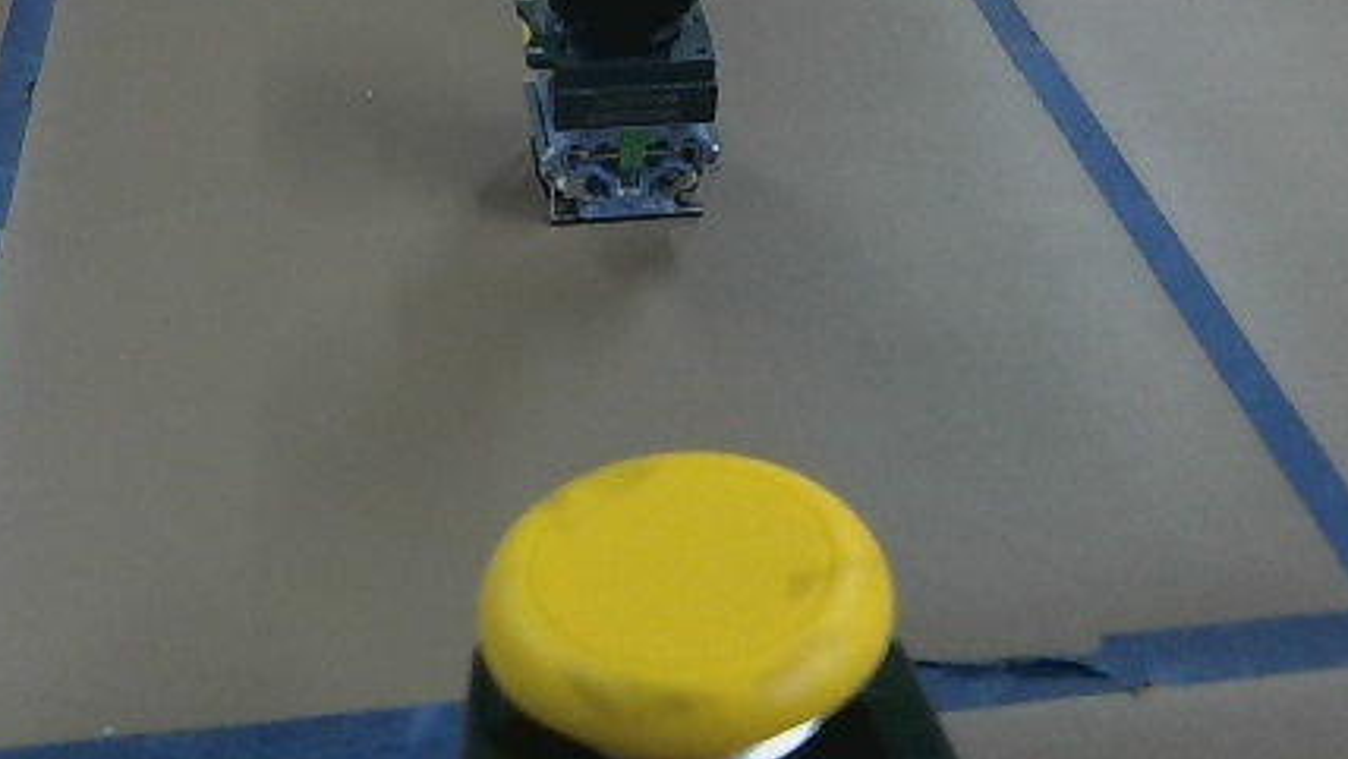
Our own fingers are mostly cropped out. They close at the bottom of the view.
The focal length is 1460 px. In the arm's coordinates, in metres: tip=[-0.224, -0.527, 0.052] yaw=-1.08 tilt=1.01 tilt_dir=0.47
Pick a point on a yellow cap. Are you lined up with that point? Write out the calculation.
Yellow cap: pixel (688, 609)
Spot straight below the gripper: (689, 746)
Error right in the picture ≈ -0.002 m
Error up in the picture ≈ -0.004 m
Picture right, in the arm's axes = (cos(yaw), sin(yaw)) = (cos(-1.08), sin(-1.08)) = (0.471, -0.882)
Picture up, in the arm's axes = (-sin(yaw), cos(yaw)) = (0.882, 0.471)
Move = error right × picture right + error up × picture up = -0.002 × (0.471, -0.882) + (-0.004) × (0.882, 0.471) = (-0.004, 0.000) m
New position = tip + move = (-0.224, -0.527) + (-0.004, 0.000) = (-0.228, -0.527) m
Length of the move = √((-0.004)² + 0.000²) = 0.004 m
Lined up (within 0.02 m)? 0.004 < 0.02, so yes
